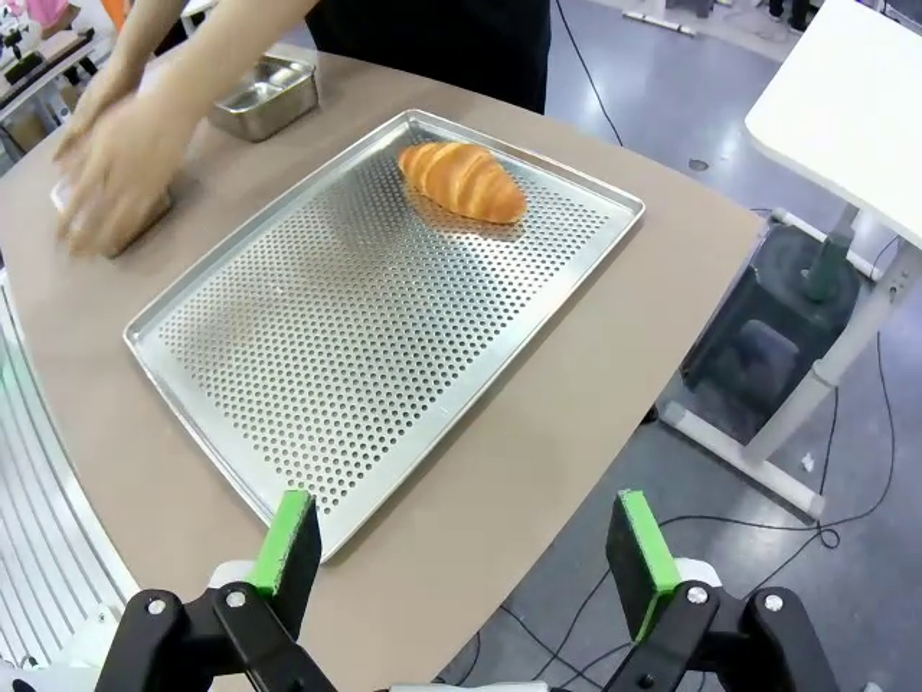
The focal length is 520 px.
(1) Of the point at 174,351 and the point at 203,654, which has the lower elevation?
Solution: the point at 174,351
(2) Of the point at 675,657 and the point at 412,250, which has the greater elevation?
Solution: the point at 675,657
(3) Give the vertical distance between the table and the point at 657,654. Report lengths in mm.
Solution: roughly 234 mm
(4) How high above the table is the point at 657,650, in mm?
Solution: roughly 233 mm
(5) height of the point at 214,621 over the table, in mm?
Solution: roughly 230 mm
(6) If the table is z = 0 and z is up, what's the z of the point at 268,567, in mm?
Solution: roughly 221 mm
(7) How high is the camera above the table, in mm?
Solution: roughly 326 mm
